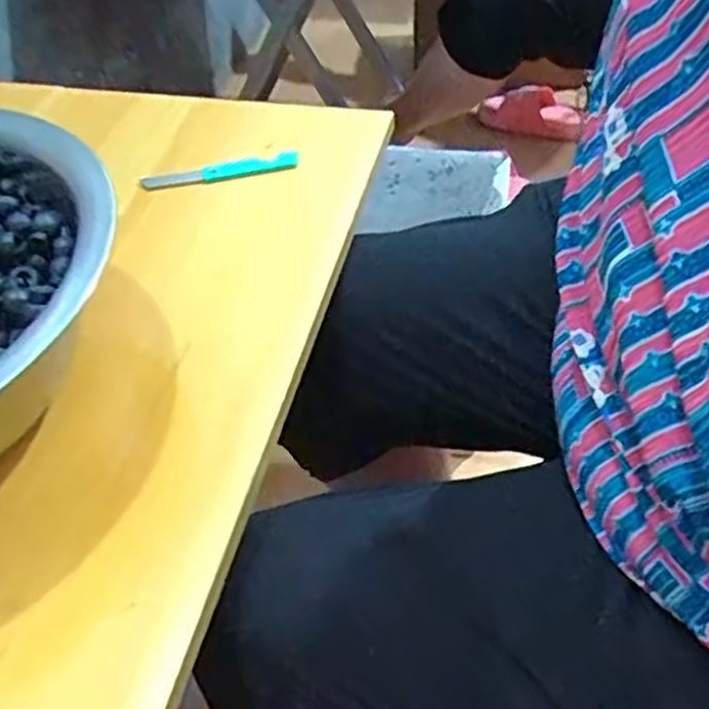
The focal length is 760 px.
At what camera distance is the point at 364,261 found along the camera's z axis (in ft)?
1.722

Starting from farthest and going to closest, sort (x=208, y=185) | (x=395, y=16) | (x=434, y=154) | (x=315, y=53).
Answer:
(x=395, y=16), (x=315, y=53), (x=434, y=154), (x=208, y=185)

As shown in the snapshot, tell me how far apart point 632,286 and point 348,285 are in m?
0.264

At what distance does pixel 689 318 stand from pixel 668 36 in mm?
96

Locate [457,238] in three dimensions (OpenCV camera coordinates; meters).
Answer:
(0.071, -0.080, 0.520)

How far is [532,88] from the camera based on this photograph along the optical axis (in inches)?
58.88

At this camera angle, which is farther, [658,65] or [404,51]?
[404,51]

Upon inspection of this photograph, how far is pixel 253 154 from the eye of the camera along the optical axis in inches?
22.30

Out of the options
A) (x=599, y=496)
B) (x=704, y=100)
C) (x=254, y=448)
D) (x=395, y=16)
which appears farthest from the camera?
(x=395, y=16)

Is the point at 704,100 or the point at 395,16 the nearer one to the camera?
the point at 704,100

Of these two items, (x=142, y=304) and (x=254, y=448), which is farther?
(x=142, y=304)

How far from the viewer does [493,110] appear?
144.3cm

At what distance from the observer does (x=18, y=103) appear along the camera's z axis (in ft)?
2.182

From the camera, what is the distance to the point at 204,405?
41.7 centimetres

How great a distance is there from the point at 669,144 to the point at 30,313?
0.898 feet

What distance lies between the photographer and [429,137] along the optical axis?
1239 mm

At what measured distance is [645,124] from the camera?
0.254 metres

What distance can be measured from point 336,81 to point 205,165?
1.250 metres

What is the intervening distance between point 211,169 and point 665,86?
0.377 metres

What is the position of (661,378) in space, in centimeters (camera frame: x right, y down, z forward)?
(10.5, 0.8, 25.8)

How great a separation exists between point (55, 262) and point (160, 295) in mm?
94

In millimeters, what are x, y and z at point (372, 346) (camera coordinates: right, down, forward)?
(11, -5, 485)

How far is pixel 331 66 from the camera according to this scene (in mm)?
1677
